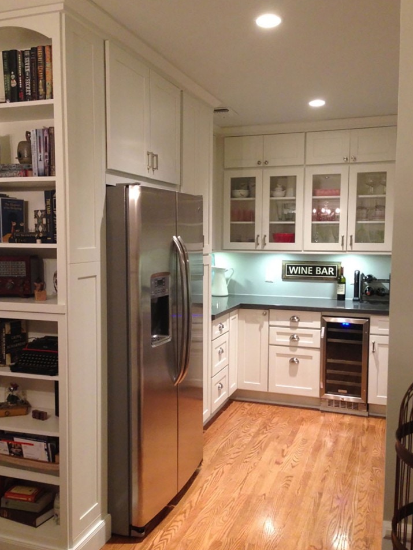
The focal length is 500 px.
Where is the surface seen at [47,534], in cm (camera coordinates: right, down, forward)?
(-74, 120, 229)

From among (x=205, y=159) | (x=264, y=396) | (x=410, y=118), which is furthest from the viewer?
(x=264, y=396)

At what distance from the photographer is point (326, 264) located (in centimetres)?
488

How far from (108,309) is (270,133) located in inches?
112

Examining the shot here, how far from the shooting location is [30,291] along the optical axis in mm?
2404

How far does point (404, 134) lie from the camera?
1.90m

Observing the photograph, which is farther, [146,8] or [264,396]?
[264,396]

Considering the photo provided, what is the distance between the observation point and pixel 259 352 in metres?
4.54

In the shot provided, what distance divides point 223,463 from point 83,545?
131 centimetres

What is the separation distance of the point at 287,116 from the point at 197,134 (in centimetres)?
114

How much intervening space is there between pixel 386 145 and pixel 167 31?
2.54 meters

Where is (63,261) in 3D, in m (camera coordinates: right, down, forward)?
(-0.62, -0.06, 2.16)

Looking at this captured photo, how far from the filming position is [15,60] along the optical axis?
2.22m

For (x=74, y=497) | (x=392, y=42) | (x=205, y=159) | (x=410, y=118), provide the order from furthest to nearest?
(x=205, y=159), (x=392, y=42), (x=74, y=497), (x=410, y=118)

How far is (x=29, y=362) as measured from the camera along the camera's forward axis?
2310 millimetres

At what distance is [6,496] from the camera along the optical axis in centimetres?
243

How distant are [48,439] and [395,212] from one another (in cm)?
185

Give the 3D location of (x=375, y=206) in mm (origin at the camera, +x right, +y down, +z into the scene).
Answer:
(1505, -608, 4471)

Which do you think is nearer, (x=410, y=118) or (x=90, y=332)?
(x=410, y=118)

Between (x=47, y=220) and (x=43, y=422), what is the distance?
0.97 m

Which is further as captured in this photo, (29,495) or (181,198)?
(181,198)

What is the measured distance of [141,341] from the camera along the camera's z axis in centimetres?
245

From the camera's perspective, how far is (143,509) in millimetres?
2504
